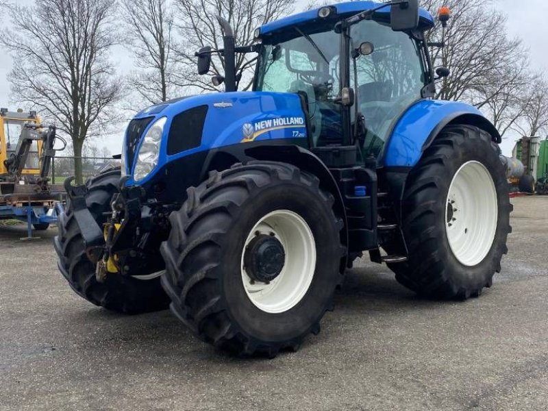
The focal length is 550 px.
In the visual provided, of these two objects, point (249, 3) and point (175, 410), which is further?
point (249, 3)

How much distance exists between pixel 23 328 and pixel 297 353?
2.28 metres

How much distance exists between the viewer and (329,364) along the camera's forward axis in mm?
3400

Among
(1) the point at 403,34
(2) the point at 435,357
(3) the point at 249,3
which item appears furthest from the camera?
(3) the point at 249,3

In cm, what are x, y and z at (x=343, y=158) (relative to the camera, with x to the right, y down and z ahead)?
(57, -39, 455)

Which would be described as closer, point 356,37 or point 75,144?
point 356,37

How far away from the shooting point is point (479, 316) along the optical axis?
175 inches

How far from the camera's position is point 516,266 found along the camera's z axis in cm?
685

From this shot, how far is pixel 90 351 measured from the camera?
3775 mm

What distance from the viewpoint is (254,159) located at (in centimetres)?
413

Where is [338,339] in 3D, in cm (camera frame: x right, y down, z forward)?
(46, 95, 389)

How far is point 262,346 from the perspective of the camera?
3457 millimetres

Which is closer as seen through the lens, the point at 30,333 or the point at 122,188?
the point at 122,188

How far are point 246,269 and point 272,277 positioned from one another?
0.19 m

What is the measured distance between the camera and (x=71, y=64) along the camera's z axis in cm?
2355

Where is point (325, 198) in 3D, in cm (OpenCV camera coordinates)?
(36, -5, 386)

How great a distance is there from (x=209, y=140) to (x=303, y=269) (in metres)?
1.13

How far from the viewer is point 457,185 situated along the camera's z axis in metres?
5.43

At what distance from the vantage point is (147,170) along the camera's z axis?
3.86 m

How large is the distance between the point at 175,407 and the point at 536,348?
2397mm

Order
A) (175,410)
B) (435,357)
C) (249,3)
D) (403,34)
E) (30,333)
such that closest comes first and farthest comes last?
(175,410)
(435,357)
(30,333)
(403,34)
(249,3)

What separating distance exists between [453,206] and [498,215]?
532 mm

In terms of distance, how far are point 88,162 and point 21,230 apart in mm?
5154
